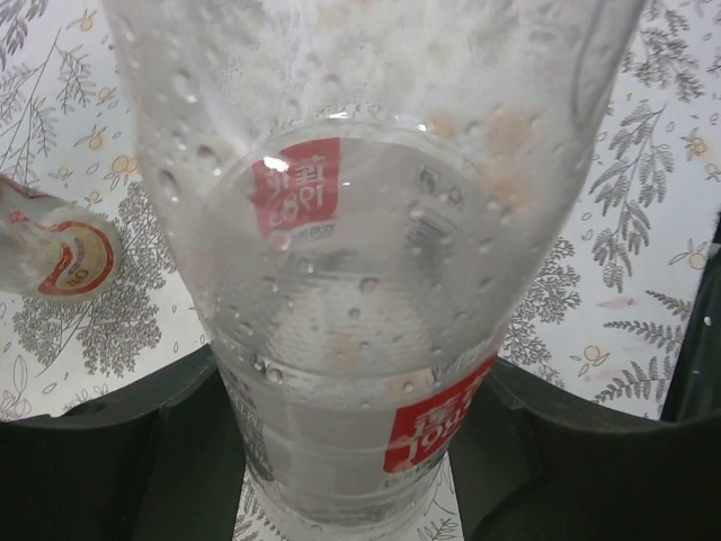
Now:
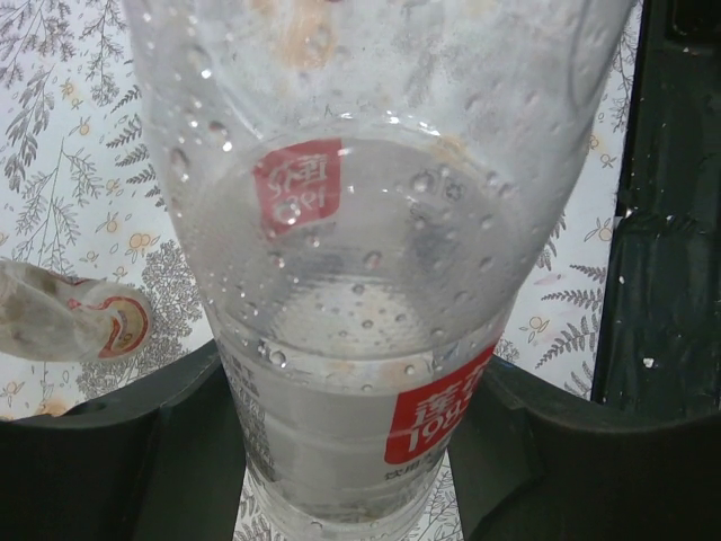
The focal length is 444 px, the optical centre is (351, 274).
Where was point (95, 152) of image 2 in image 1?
[93, 53]
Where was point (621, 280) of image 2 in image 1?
[706, 321]
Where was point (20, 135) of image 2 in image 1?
[10, 18]
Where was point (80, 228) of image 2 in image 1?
[57, 137]
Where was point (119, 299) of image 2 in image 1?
[82, 226]
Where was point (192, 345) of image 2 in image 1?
[162, 303]
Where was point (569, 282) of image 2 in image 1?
[642, 311]
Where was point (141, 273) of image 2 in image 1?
[118, 203]
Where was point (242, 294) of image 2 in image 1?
moved
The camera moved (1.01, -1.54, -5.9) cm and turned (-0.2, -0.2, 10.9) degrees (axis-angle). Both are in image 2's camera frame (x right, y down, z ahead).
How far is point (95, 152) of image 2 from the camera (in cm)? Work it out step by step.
Same point in image 1: (93, 53)
Lens distortion: small
With the camera's turn undone = (93, 53) rotated by (0.2, 0.2, -10.9) degrees = (57, 104)
Parallax in y = 104 - 152 = -48 px
Pixels from centre = 104 - 274 = -170 px
Depth = (focal length · move down - pixels from centre · move ahead) / parallax = (444 · (-1.54) - (-170) · (-5.9)) / (-48) = (-683.76 - 1003) / (-48) = -1686.76 / (-48) = 35.1 cm
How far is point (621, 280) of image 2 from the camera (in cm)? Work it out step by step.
Same point in image 1: (706, 321)
Lens distortion: small
With the camera's turn undone = (706, 321) rotated by (0.2, 0.2, -10.9) degrees = (711, 251)
Parallax in x = 711 - 621 = 90 px
Pixels from centre = 711 - 351 = 360 px
Depth = (focal length · move right - pixels from centre · move ahead) / parallax = (444 · 1.01 - 360 · (-5.9)) / 90 = (448.44 - (-2124)) / 90 = 2572.44 / 90 = 28.6 cm
